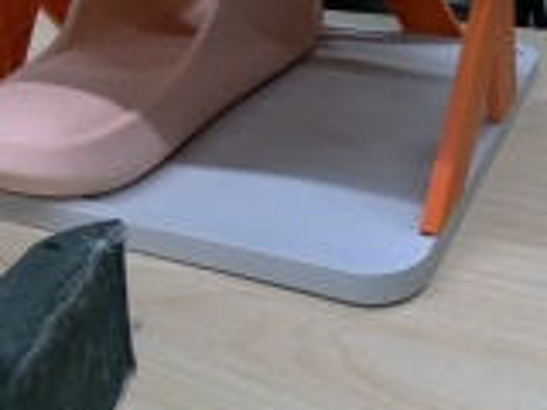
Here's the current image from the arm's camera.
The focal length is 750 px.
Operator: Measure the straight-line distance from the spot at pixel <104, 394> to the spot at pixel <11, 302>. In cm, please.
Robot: 2.0 cm
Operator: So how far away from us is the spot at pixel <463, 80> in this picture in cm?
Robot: 26.7 cm
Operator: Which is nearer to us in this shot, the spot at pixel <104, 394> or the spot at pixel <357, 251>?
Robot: the spot at pixel <104, 394>
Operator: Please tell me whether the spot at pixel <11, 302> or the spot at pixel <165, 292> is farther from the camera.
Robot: the spot at pixel <165, 292>
